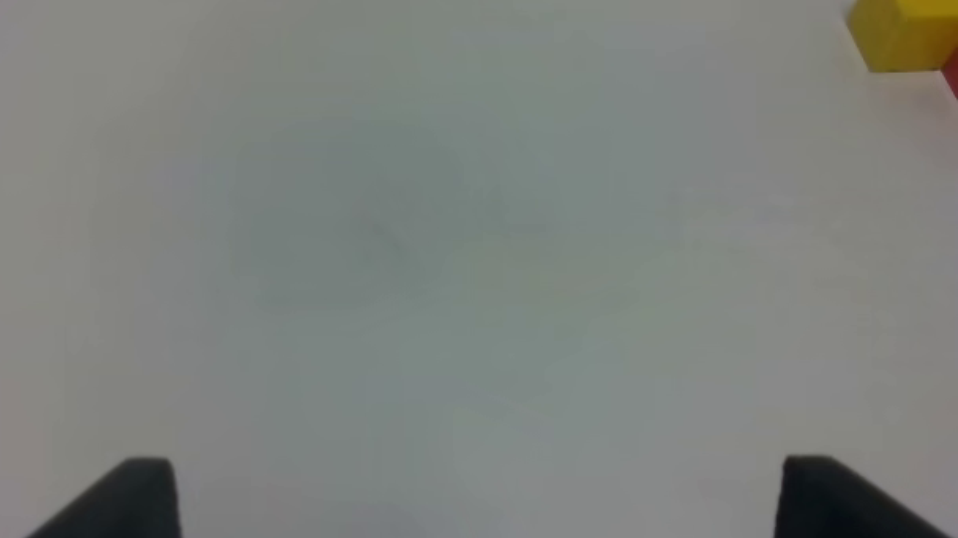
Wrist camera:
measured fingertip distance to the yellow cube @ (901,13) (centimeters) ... 42.7
